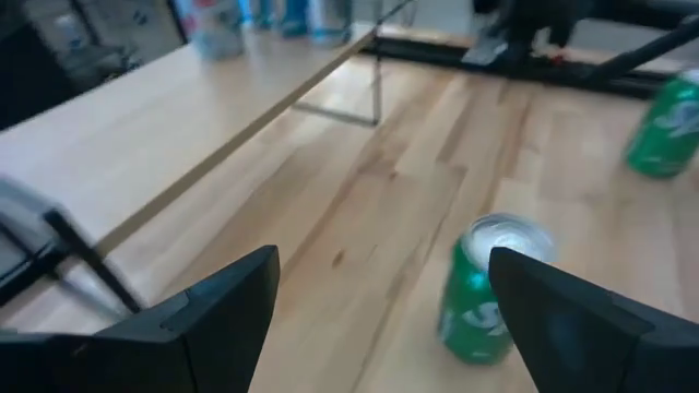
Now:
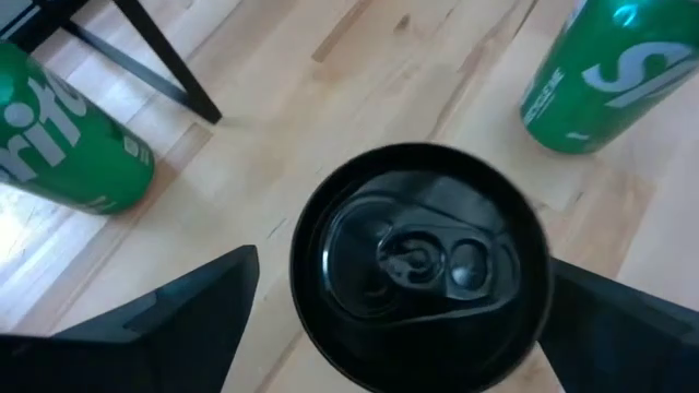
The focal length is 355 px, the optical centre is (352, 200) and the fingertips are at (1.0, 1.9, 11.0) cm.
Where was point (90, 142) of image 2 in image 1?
out of view
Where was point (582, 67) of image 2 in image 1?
[461, 310]
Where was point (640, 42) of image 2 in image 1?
[487, 300]
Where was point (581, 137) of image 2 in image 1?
[483, 354]
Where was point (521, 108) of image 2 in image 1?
[437, 327]
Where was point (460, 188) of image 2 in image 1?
out of view
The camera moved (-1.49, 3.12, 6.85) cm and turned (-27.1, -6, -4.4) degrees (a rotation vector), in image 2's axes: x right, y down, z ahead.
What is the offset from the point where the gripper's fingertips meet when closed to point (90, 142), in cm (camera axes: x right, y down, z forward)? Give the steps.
In image 1: out of view, so can't triangulate
Depth: about 20.0 cm
Right of the camera: about -15.0 cm
Down from the camera: about -3.3 cm
From the fingertips = (right, down, depth) - fingertips = (-15.0, -3.3, 20.0) - (1.0, 1.9, 11.0) = (-16.0, -5.2, 9.0) cm
If I closed now, would that point be between the fingertips? no
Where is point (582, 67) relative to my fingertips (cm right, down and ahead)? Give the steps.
In image 1: (461, 310)
Lens distortion: small
Corrected for the turn = (461, 310) rotated by (27.1, 6, 4.4) degrees = (496, 149)
Parallax in x = 496 - 582 = -86 px
Pixels from centre = 496 - 352 = 144 px
Depth = (focal length * move right - pixels from centre * move ahead) / parallax = (355 * (-1.49) - 144 * 6.85) / (-86) = (-528.95 - 986.4) / (-86) = -1515.35 / (-86) = 17.6 cm
Right of the camera = (x - centre x) * depth / focal length = (582 - 352) * 17.6 / 355 = 11.4 cm
Down from the camera = (y - centre y) * depth / focal length = (67 - 200) * 17.6 / 355 = -6.6 cm
From the fingertips = (right, down, depth) - fingertips = (11.4, -6.6, 17.6) - (1.0, 1.9, 11.0) = (10.4, -8.5, 6.6) cm
If I closed now, would that point be between the fingertips? no
